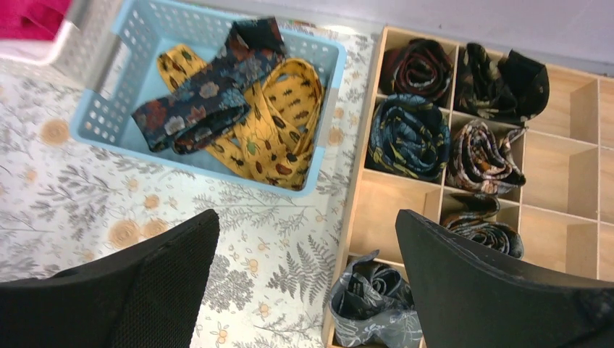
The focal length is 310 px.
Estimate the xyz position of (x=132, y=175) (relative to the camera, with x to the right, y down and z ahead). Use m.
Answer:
(-0.250, -0.004, 0.437)

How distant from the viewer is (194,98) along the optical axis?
1.324 ft

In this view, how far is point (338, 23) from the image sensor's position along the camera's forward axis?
0.511m

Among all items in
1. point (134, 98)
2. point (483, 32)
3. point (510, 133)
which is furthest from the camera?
point (483, 32)

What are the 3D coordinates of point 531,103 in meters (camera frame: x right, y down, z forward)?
(0.296, -0.099, 0.413)

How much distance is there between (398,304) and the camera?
373 millimetres

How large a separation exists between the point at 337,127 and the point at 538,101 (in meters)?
0.269

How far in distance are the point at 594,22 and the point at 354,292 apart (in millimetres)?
534

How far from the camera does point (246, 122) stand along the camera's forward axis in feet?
1.409

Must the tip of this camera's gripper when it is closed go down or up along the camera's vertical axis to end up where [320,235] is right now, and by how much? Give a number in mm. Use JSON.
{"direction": "down", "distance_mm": 63}

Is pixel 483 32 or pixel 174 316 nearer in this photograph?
pixel 174 316

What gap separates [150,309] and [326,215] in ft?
1.197

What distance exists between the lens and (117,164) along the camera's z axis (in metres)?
0.439

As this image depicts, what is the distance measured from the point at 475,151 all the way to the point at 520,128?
2.92 inches

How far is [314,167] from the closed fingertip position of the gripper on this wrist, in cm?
22.3

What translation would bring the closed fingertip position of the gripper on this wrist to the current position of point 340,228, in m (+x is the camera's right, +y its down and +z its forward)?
(0.044, 0.054, 0.293)

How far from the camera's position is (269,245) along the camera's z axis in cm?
43.1

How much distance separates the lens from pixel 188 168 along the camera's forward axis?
0.362 metres

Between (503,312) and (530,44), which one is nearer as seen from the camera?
(503,312)

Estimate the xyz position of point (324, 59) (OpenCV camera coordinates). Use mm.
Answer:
(20, -164, 433)

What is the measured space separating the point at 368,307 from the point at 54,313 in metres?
0.331

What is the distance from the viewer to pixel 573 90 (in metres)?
0.486

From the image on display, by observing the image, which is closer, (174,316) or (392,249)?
(174,316)

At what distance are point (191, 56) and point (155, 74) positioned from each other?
64 millimetres

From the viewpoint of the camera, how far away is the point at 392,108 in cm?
42.4

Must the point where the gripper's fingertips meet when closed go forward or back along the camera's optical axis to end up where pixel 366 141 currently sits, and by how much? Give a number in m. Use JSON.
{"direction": "forward", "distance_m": 0.270}

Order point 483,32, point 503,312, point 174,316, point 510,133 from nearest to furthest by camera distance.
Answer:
point 503,312 < point 174,316 < point 510,133 < point 483,32
